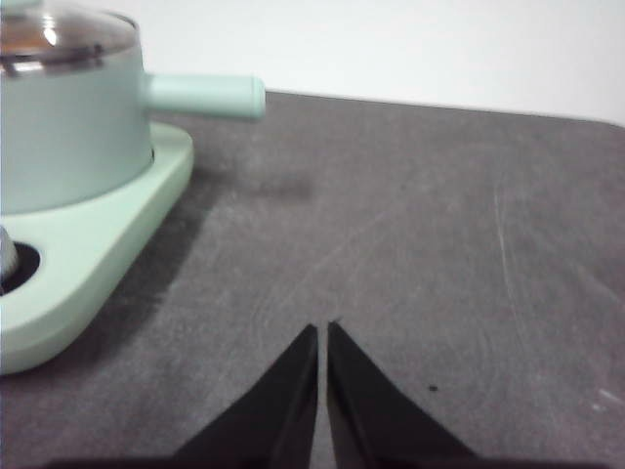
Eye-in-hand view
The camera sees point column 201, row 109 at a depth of 30.7cm.
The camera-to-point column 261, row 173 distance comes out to 45.2cm.
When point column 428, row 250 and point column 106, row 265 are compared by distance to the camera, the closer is point column 106, row 265.
